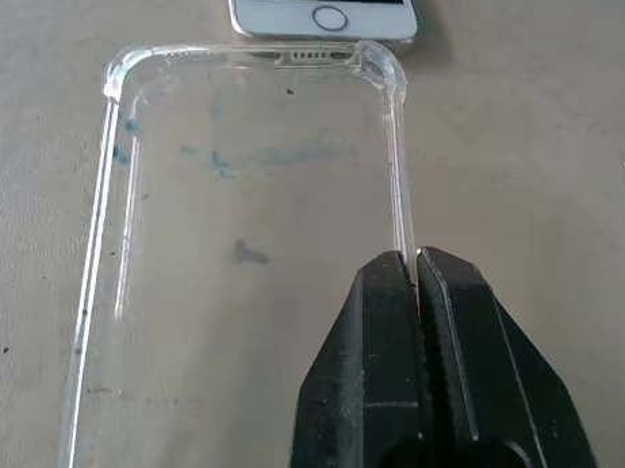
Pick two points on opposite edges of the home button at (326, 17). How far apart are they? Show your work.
True size ≈ 1.0 cm
Edge pixels: (314, 11), (345, 26)
Size in the image = sqrt((345 - 314)^2 + (26 - 11)^2) = 34 px
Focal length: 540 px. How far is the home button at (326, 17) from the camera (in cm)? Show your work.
Depth = focal length * true size / size in the image = 540 * 1.0 / 34 = 15.9 cm
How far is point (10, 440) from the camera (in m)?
0.100
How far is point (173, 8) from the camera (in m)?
0.160
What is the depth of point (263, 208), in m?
0.132
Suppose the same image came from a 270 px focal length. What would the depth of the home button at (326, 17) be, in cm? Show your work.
Depth = focal length * true size / size in the image = 270 * 1.0 / 34 = 7.9 cm
